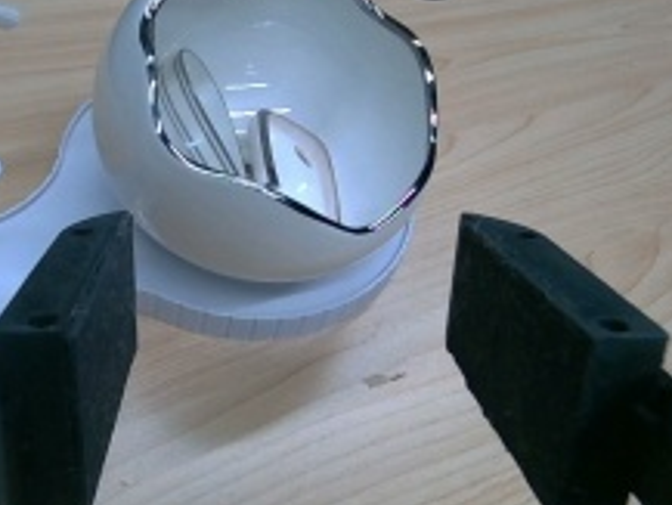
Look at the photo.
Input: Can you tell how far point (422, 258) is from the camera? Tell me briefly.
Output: It's roughly 13.0 inches from the lens.
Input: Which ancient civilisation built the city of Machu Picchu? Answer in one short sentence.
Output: Machu Picchu was built by the Inca in the fifteenth century.
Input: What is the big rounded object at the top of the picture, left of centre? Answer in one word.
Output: Bowl
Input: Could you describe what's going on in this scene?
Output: A glossy white bowl with a wavy, silver-coloured rim sits on a pale base on a light wood-grain surface, with a couple of small items inside it. Two dark gripper fingers reach in from the left and right edges of the view, with the bowl beyond them.
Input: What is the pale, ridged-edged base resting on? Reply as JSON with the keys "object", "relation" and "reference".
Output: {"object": "pale ridged-edged base", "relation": "on", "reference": "light wood-grain surface"}
